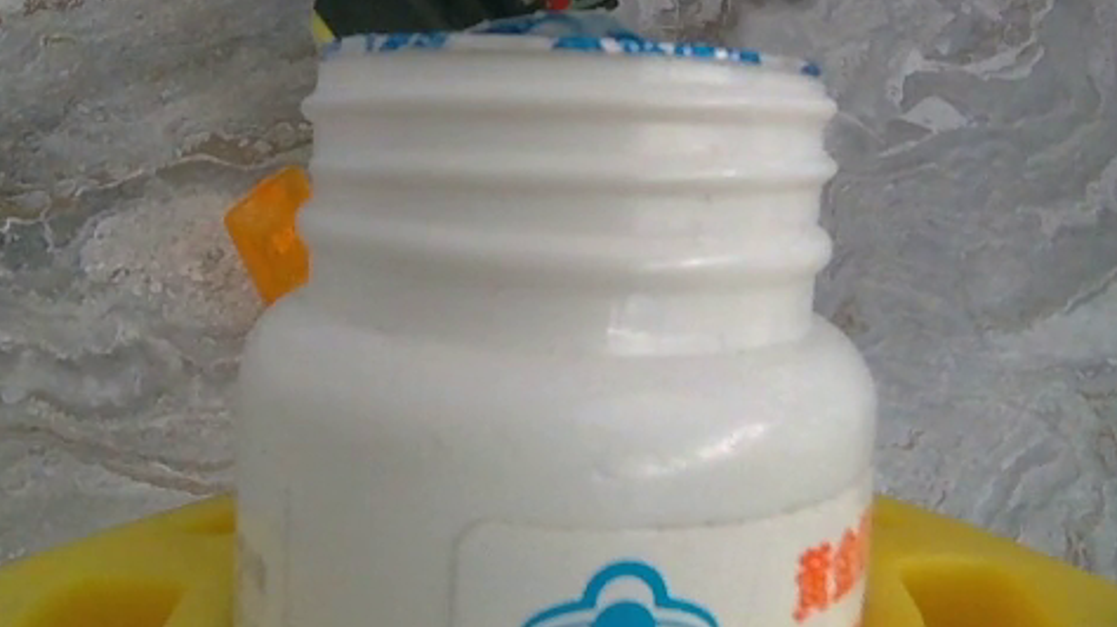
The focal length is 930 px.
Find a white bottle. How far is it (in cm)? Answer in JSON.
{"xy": [557, 420], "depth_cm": 5.0}
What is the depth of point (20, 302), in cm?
28.5
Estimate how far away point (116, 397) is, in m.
0.278
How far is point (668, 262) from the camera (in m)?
0.053
